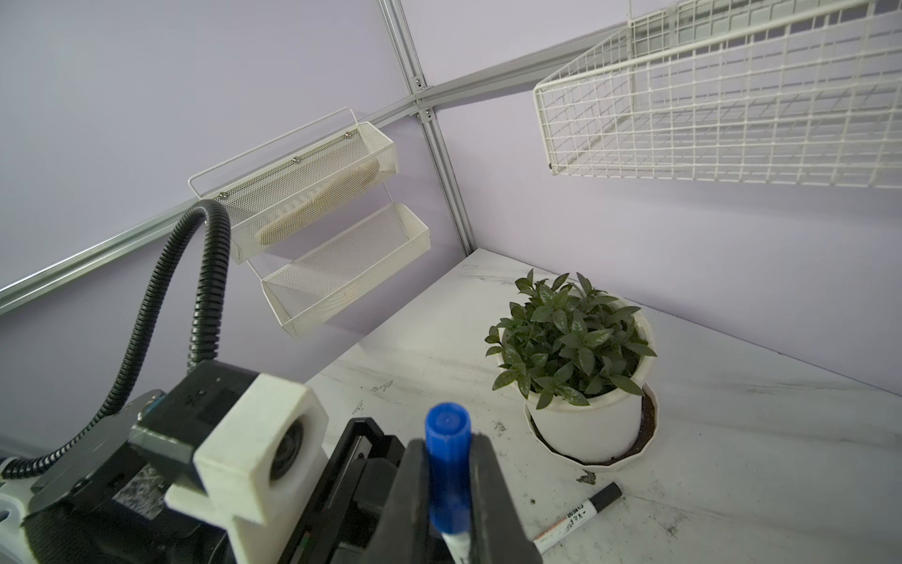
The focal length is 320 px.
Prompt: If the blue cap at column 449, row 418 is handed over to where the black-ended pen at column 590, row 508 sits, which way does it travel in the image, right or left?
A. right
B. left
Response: A

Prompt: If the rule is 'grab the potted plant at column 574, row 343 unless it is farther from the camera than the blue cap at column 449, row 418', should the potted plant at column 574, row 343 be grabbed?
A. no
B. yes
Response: A

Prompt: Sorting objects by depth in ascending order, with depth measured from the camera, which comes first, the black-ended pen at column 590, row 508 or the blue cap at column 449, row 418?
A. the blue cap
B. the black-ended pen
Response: A

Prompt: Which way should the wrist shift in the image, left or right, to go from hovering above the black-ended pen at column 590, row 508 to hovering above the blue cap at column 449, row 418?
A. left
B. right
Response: A

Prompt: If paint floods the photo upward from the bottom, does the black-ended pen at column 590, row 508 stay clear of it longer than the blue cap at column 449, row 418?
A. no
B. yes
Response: A

